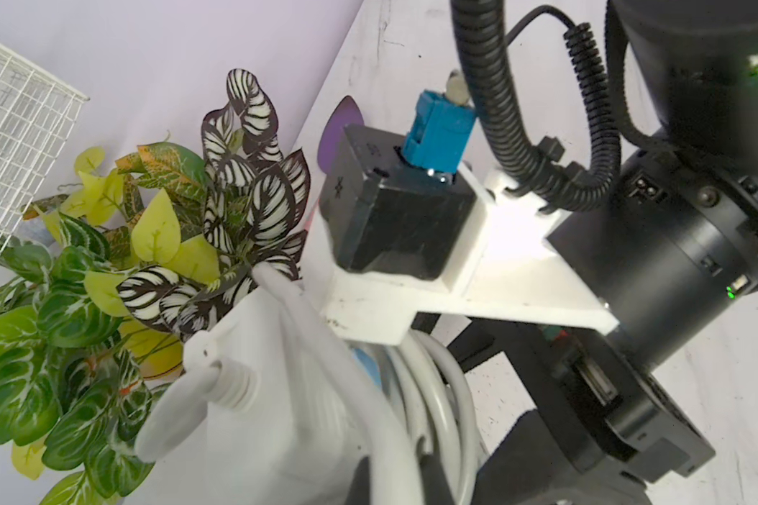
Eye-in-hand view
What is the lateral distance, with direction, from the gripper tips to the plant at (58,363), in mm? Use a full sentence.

Measured left/right from the fingertips, the plant at (58,363) sits 231 millimetres left.

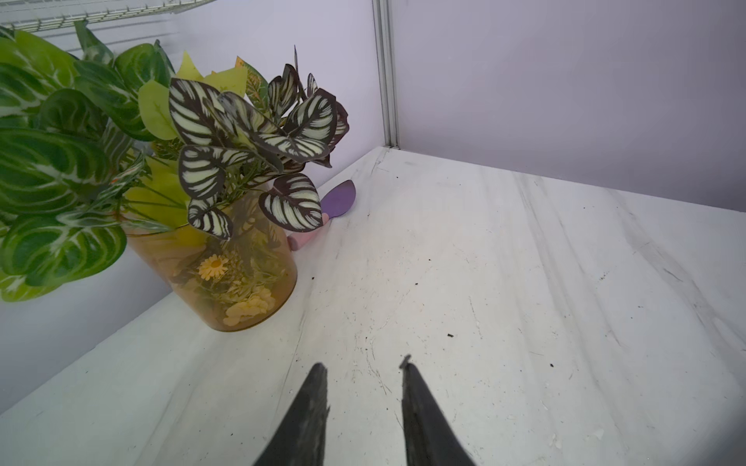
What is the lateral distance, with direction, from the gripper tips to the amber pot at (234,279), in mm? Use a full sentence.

Measured left/right from the fingertips, the amber pot at (234,279) sits 152 millimetres left.

